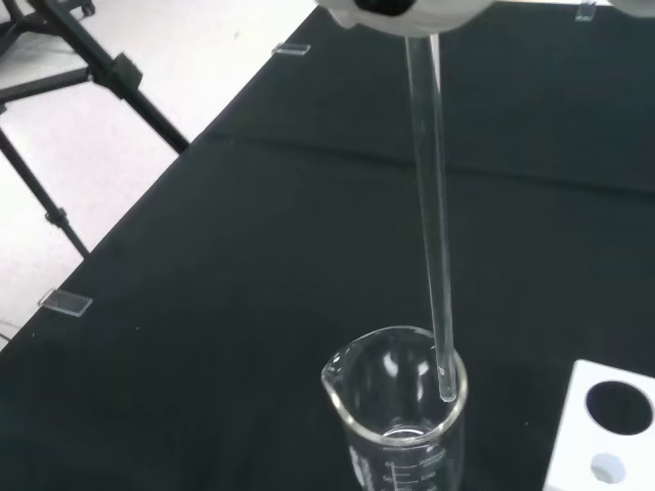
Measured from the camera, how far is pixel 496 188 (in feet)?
1.806

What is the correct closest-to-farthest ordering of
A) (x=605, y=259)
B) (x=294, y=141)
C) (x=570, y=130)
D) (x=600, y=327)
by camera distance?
(x=600, y=327)
(x=605, y=259)
(x=570, y=130)
(x=294, y=141)

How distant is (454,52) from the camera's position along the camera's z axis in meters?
0.727

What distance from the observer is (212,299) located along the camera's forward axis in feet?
1.671

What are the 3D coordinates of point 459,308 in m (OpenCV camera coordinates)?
(0.095, 0.046, 0.464)

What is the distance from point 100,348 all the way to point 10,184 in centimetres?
178.2

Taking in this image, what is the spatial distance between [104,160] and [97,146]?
0.098m

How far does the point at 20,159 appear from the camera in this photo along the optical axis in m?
1.050

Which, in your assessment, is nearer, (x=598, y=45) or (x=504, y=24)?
(x=598, y=45)

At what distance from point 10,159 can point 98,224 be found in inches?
31.51

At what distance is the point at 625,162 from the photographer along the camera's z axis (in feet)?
1.802

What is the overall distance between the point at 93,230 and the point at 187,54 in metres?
1.038

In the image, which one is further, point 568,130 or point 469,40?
point 469,40

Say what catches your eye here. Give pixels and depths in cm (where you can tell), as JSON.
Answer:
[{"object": "clear glass rod", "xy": [430, 205]}, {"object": "small clear beaker", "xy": [401, 410]}, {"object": "white test tube rack", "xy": [604, 431], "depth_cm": 29.4}]

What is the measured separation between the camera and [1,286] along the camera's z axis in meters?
1.701

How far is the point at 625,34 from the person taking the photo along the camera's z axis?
69.9 centimetres

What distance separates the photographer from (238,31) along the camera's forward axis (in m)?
2.612

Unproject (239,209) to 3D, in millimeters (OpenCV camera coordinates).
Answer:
(-85, -35, 585)
